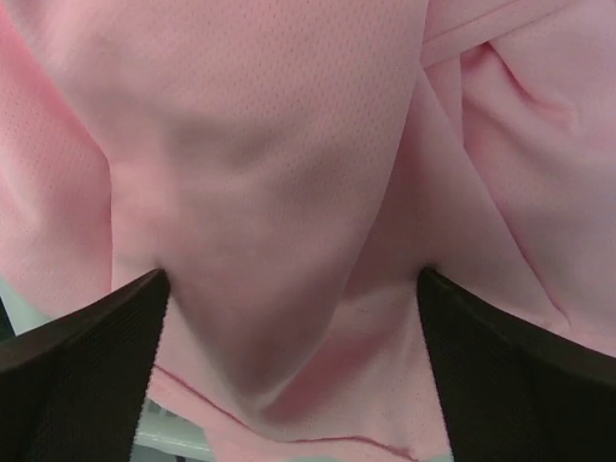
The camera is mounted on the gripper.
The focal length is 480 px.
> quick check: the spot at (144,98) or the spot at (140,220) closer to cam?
the spot at (144,98)
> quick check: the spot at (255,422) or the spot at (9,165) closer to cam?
the spot at (9,165)
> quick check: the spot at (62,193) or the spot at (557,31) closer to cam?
the spot at (557,31)
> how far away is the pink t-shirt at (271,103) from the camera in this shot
about 11.1 cm
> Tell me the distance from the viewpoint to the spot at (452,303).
about 12.0 cm
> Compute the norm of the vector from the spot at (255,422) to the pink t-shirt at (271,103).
about 12.3 cm
